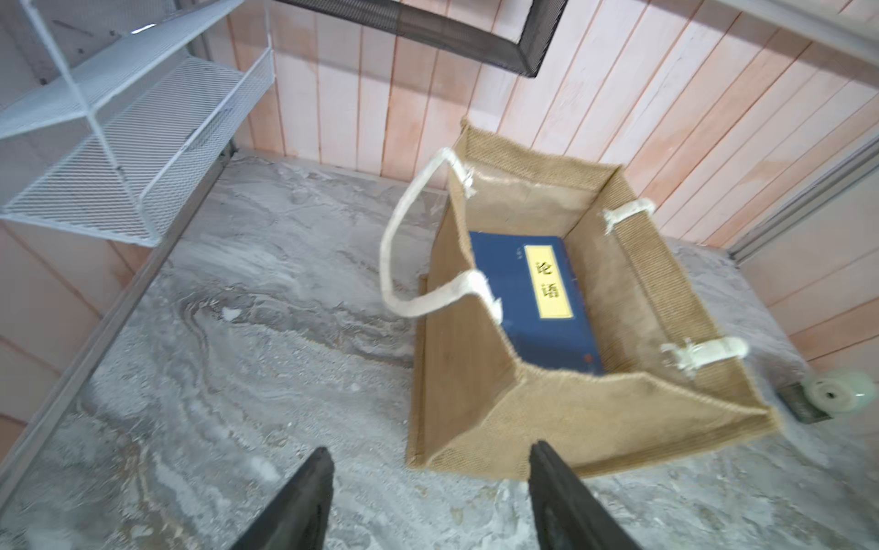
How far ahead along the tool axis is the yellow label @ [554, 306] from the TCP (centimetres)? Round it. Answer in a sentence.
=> Ignoring sideways offset, the yellow label @ [554, 306] is ahead of the fingertips along the gripper's pointing direction by 20cm.
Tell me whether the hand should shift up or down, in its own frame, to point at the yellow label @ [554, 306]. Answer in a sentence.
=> To aim directly at the yellow label @ [554, 306], the end effector must shift, in its own frame, down.
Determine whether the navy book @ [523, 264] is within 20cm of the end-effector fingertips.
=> No.
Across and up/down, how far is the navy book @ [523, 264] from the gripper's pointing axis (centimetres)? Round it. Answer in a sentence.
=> To center the navy book @ [523, 264] on the tool axis, the gripper moves 10cm to the right and 5cm down.
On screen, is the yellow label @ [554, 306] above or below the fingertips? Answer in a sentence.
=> The yellow label @ [554, 306] appears above the fingertips in the photo.
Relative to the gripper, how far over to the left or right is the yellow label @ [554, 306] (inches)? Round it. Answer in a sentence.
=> I need to move sideways to line up with the yellow label @ [554, 306], and the move is 5in to the right.
